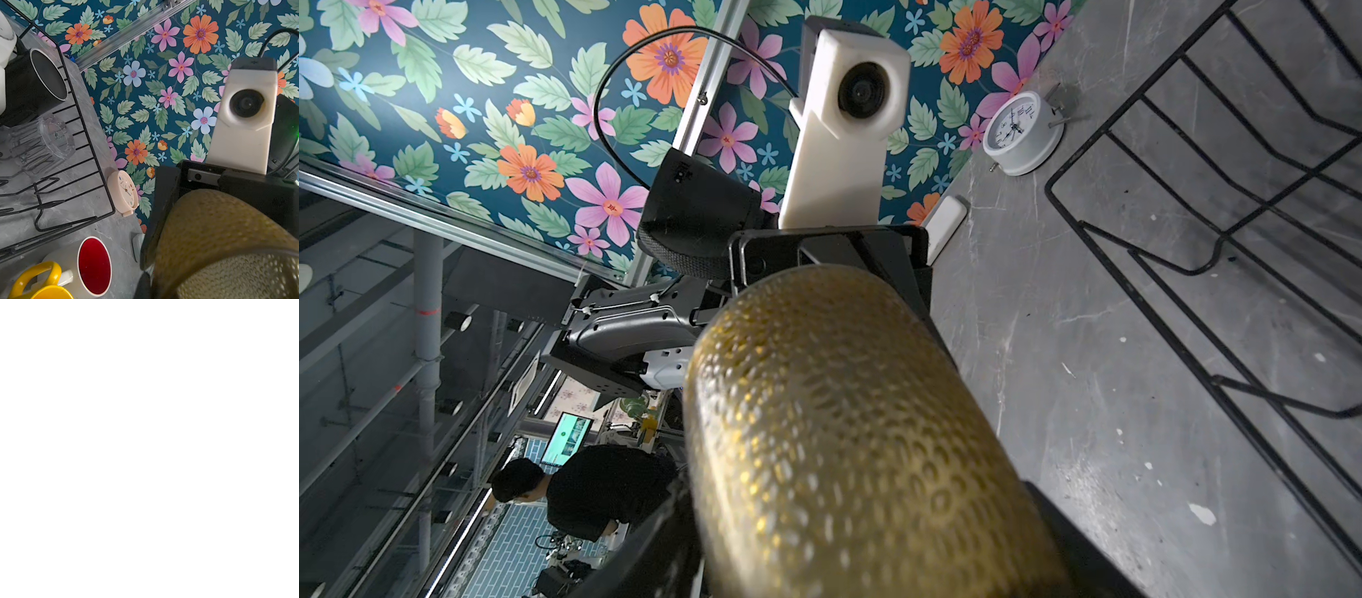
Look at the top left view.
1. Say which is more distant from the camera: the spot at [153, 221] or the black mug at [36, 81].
the black mug at [36, 81]
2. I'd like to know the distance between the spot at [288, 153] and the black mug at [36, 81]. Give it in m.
~0.335 m
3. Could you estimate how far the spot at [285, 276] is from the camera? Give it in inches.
~3.7 in
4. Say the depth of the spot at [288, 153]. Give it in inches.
~8.9 in
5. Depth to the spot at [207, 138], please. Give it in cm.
~75.0 cm
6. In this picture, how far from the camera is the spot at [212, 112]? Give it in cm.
~74.5 cm
